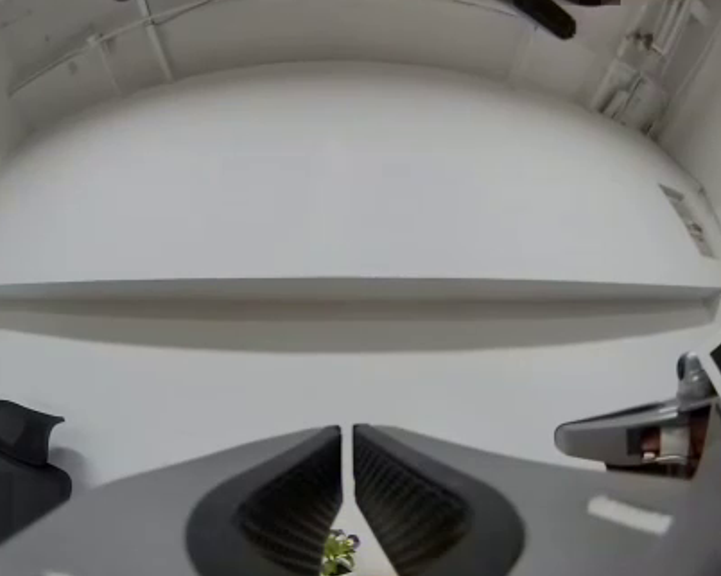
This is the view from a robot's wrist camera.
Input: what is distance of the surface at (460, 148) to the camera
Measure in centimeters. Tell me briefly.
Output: About 97.8 cm.
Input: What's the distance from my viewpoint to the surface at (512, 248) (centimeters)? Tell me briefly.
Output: 75.2 cm from the camera.
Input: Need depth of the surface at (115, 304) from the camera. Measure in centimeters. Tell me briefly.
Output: 71.9 cm, roughly.
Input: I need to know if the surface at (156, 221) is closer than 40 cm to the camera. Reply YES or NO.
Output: NO.
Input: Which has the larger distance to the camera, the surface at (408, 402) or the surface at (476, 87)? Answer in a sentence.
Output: I'd go with the surface at (476, 87).
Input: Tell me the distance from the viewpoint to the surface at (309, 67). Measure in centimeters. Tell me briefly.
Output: About 132.7 cm.
